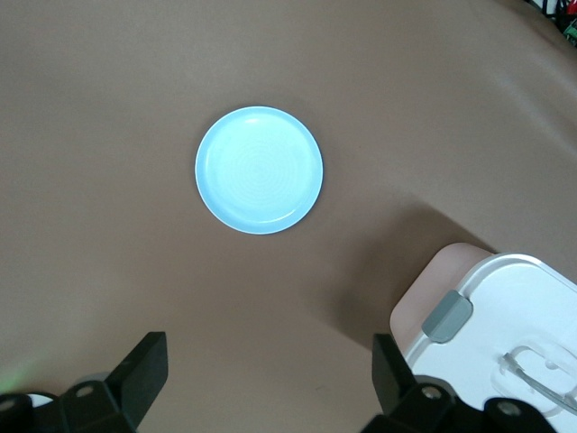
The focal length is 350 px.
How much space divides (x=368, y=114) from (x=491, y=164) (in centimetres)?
21.0

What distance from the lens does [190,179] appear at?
529 millimetres

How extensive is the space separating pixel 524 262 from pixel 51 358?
2.398ft

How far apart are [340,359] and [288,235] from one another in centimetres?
24.2

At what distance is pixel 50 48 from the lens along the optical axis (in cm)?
48.2

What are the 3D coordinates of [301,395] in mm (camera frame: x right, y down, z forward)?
(18, 314, 622)

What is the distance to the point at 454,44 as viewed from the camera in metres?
0.50

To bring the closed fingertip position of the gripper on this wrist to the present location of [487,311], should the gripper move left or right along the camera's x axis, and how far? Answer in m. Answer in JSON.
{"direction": "right", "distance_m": 0.248}

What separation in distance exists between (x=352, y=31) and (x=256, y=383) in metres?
0.59

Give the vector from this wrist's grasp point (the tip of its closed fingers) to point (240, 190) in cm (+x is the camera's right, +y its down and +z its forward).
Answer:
(-6.7, -10.7, 36.5)

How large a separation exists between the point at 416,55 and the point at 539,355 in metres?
0.43

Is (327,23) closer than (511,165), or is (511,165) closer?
(327,23)

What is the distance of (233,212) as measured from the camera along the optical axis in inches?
21.04

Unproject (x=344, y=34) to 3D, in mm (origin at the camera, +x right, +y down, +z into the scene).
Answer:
(75, -261, 489)

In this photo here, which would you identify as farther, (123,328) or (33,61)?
(123,328)

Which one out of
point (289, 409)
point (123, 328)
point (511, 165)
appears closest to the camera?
point (511, 165)

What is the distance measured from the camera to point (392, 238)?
1.838ft

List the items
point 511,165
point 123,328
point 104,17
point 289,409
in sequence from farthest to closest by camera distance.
1. point 289,409
2. point 123,328
3. point 511,165
4. point 104,17

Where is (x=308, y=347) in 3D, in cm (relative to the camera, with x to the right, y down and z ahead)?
(3.0, 21.9, 60.0)

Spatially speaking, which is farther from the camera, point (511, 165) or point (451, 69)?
point (511, 165)

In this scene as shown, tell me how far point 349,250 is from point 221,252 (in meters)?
0.20

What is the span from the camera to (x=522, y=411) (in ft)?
0.30

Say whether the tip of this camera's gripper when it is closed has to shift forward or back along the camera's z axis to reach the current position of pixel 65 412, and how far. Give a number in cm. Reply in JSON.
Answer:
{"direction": "back", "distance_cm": 6.7}

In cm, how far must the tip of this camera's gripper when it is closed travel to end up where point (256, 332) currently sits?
44.8

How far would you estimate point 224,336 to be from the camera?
0.59 m

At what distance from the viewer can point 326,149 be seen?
0.53 meters

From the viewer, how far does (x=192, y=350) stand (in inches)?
23.41
